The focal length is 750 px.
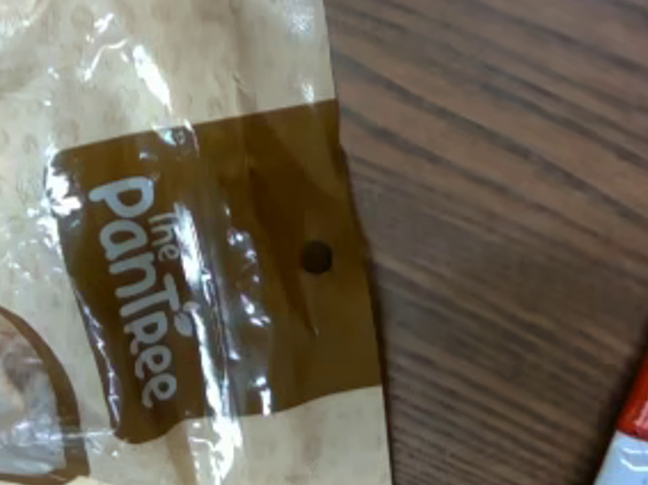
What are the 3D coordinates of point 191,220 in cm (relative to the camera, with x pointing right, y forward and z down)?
(-2.9, 15.7, -0.5)

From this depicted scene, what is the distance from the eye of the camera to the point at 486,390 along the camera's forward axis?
0.186 metres

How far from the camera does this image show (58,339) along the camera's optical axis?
16.1 cm

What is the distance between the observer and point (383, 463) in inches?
7.50

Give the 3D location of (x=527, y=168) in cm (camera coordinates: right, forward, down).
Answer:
(4.3, 16.8, -1.6)

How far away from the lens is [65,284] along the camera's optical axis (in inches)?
6.17

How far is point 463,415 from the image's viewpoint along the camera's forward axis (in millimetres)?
189

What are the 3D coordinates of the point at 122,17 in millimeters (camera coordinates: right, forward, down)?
(-42, 149, -46)

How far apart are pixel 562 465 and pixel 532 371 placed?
0.089 feet

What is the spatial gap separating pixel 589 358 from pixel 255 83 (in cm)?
10.0

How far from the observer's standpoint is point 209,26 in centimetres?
15.6

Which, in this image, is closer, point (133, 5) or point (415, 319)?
point (133, 5)

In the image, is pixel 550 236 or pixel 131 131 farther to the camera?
pixel 550 236

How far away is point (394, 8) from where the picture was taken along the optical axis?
0.160 meters

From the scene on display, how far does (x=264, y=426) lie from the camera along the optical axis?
175 mm

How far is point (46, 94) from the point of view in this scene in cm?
15.1

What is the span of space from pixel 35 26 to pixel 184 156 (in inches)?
1.67

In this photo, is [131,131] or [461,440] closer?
[131,131]

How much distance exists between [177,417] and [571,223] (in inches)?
3.88

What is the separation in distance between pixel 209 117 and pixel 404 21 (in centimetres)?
4.6

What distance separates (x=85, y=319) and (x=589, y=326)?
11.4cm
